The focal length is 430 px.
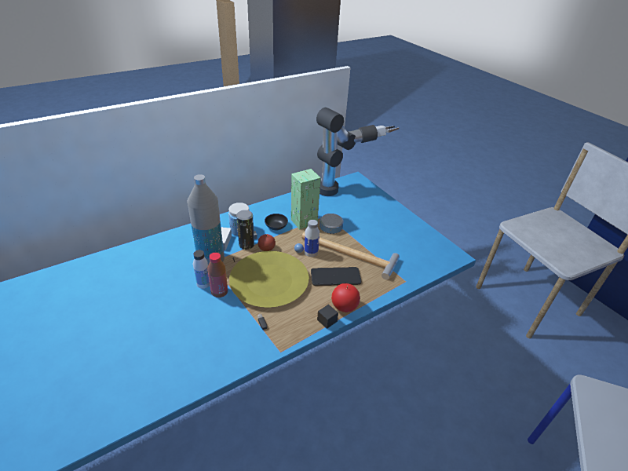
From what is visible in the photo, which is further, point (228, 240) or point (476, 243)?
point (476, 243)

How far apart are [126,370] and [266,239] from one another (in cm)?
56.3

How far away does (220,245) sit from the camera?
1349 mm

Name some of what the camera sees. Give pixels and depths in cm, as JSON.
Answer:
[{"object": "bottle", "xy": [201, 269], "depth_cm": 125.1}, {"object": "plate", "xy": [268, 279], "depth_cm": 133.8}, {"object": "can", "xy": [245, 229], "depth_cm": 138.6}]

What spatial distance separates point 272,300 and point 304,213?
374 millimetres

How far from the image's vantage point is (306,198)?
4.825 ft

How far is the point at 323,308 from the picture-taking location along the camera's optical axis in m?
1.205

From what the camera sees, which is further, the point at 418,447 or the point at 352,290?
the point at 418,447

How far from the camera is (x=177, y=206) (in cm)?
163.7

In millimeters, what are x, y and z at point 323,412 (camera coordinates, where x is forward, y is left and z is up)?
(1848, -39, -766)

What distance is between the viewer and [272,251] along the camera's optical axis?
1.420 metres

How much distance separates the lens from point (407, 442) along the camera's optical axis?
176.5 centimetres

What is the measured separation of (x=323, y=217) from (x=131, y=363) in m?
0.782

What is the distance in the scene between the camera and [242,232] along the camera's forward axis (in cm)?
139.4

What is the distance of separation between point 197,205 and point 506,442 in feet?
5.204

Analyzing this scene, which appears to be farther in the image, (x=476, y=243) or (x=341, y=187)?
(x=476, y=243)

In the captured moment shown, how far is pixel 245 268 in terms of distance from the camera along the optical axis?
4.469 feet

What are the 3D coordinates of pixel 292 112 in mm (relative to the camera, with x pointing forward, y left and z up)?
(1689, 85, 486)
